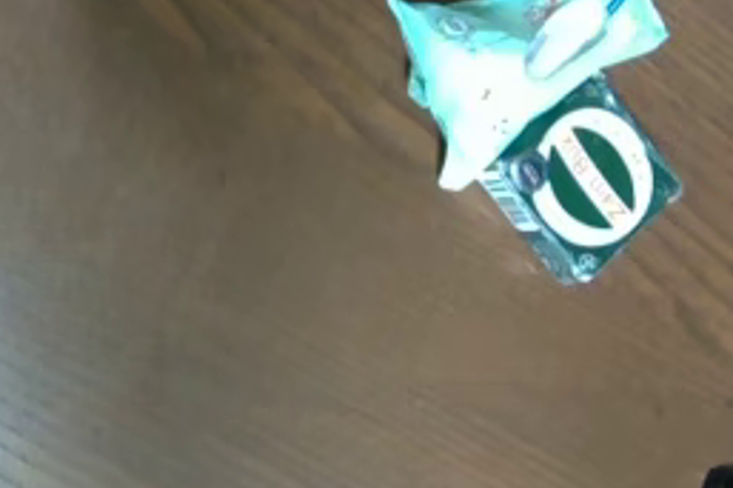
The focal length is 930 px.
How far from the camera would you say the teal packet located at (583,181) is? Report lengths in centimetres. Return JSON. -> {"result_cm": 37.5}
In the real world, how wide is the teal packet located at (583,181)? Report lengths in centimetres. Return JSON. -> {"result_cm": 6.7}
